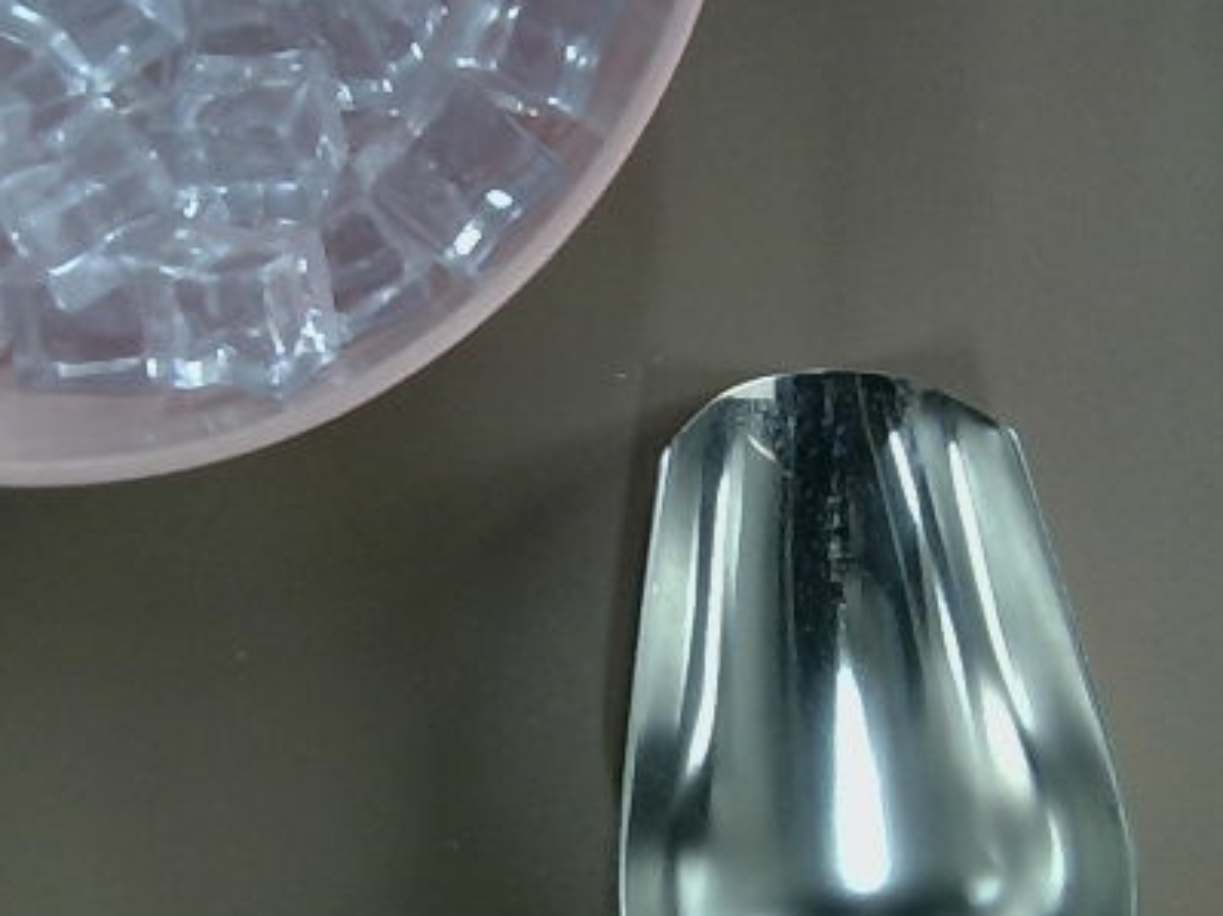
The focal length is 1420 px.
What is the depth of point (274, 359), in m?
0.22
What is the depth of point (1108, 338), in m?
0.30
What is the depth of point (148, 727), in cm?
30.3
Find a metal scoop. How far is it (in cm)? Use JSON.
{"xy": [878, 844], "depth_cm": 28.4}
